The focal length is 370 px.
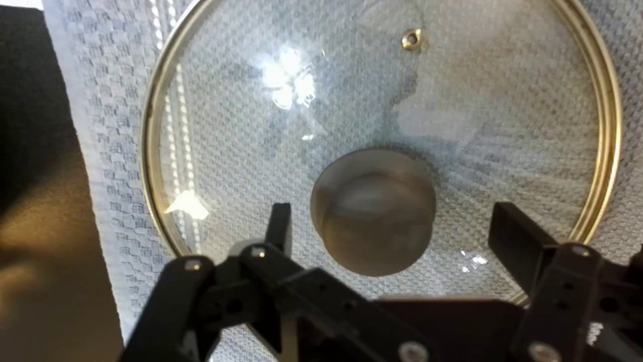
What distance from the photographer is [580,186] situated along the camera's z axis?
0.218 metres

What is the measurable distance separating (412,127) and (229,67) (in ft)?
0.349

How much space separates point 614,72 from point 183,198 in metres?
0.248

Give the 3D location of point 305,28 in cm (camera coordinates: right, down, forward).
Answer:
(-0.9, -8.0, 19.1)

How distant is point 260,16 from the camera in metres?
0.190

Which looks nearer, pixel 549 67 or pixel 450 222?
pixel 549 67

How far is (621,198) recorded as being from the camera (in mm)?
221

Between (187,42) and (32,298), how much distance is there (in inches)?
8.97

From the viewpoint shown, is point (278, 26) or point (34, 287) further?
point (34, 287)

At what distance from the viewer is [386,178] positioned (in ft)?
0.570

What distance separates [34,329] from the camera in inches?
11.24

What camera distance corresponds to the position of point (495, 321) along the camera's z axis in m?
0.089

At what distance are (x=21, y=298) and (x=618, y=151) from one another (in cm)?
40.5

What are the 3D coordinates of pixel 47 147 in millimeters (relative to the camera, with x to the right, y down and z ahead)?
(-168, -21, 225)

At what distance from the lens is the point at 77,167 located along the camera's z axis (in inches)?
9.01

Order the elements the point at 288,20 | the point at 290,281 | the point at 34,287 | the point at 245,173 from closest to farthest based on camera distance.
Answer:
the point at 290,281
the point at 288,20
the point at 245,173
the point at 34,287

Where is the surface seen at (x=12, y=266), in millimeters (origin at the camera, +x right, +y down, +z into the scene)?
(-220, 60, 262)

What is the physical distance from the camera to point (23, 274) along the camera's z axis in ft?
0.867

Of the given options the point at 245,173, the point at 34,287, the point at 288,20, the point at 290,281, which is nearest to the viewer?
the point at 290,281

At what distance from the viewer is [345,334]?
0.249 ft

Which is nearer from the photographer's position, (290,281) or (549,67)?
(290,281)

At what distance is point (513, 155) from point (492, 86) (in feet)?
0.141

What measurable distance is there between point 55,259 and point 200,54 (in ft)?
0.597
